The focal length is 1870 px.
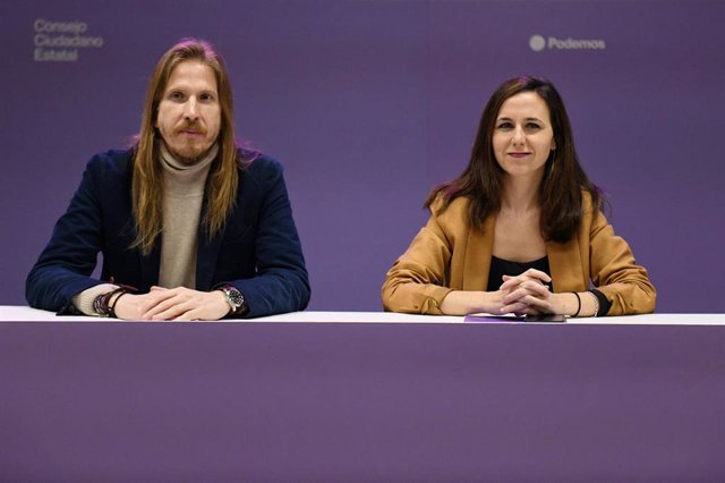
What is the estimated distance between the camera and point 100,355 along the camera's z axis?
353cm

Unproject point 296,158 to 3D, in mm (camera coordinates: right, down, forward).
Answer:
(-312, -391, 8789)

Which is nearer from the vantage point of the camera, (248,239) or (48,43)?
(248,239)

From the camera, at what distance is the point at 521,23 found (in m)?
8.64

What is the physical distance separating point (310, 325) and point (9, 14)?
18.0ft

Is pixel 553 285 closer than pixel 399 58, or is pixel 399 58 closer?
pixel 553 285

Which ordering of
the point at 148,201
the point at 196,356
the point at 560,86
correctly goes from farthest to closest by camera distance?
the point at 560,86 → the point at 148,201 → the point at 196,356

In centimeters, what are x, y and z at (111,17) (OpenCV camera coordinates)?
(-117, -104, 870)

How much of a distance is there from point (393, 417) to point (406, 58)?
5.27 metres

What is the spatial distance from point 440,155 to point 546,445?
522cm

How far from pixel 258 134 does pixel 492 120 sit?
147 inches

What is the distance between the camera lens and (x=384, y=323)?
3.55m

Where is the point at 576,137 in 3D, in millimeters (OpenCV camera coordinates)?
(996, -483, 8719)

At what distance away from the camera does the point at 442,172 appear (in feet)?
28.6

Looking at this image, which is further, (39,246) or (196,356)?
(39,246)

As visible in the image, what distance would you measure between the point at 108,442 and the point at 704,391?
114 cm

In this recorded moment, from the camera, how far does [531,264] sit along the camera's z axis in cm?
512

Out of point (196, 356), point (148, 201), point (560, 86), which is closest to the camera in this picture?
point (196, 356)

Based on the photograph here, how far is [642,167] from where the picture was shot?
8727mm

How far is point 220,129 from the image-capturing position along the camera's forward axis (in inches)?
193

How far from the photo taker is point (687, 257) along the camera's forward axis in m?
8.79

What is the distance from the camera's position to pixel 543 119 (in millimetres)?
5133

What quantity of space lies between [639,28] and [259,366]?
5405 mm
